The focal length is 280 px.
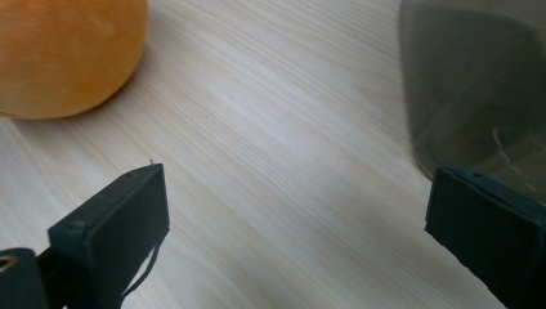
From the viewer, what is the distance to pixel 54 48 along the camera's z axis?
0.138 m

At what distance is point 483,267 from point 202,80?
0.661ft

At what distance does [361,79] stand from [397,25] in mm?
81

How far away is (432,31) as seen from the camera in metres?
0.256

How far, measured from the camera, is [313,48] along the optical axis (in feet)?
0.784

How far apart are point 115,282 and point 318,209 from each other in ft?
0.419

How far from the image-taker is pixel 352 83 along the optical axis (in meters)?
0.223

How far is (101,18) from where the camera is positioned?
151 millimetres

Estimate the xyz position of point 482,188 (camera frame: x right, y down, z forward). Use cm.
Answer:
(5.5, 0.9, 7.3)

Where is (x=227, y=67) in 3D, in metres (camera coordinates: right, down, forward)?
(-0.036, -0.070, 0.225)

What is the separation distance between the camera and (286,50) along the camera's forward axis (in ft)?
0.774

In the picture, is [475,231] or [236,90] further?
[236,90]

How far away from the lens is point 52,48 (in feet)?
0.449

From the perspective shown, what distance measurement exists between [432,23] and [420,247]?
0.212 meters

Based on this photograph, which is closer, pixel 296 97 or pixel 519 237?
pixel 519 237

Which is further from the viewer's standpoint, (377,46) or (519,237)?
(377,46)

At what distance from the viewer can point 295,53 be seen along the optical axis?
0.772 ft
